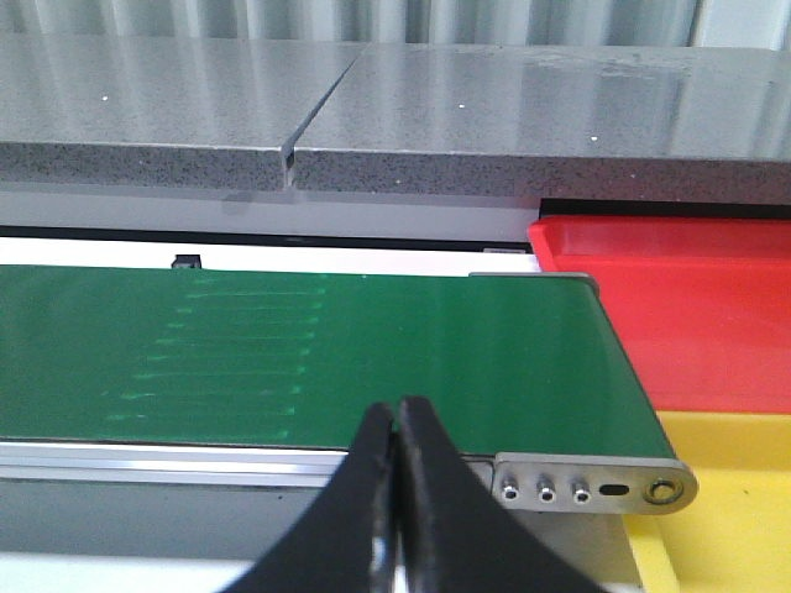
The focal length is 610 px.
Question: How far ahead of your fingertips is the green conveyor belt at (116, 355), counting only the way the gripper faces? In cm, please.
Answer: 17.6 centimetres.

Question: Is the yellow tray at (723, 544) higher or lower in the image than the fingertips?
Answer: Lower.

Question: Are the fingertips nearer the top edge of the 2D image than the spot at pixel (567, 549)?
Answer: Yes.

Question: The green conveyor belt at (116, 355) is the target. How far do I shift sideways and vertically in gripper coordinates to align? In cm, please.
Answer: 14.2 centimetres to the left; 7.1 centimetres down.

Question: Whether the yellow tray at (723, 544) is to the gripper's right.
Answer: Yes.

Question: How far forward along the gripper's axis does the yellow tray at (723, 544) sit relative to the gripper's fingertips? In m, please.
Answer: 0.132 metres.

